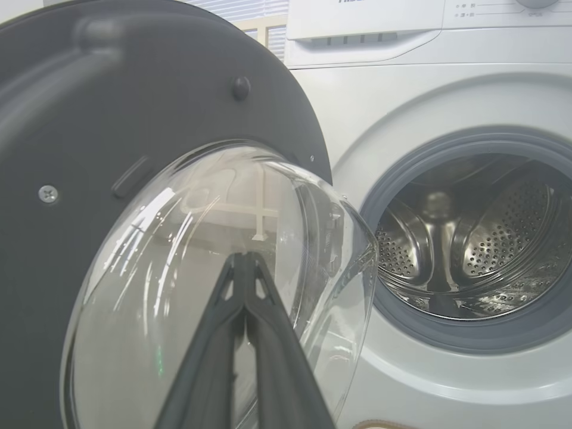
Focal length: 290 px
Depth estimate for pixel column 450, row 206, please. 67 centimetres
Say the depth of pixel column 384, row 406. 51 centimetres
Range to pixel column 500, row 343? 45 centimetres
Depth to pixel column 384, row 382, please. 50 centimetres
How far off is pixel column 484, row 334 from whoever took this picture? 46 centimetres
